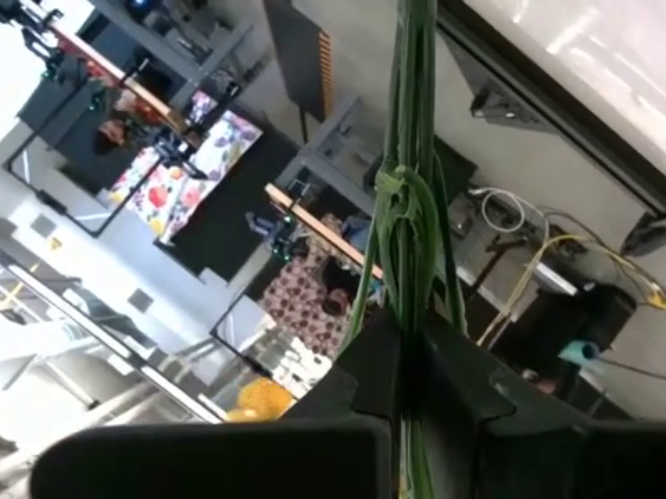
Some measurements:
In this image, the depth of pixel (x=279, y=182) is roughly 9.0 feet.
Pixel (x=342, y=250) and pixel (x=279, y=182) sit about 1.9 feet from each other.
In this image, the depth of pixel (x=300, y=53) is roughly 8.9 feet.
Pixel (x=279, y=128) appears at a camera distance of 11.9 feet.
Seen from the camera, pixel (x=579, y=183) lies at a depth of 6.1 feet.
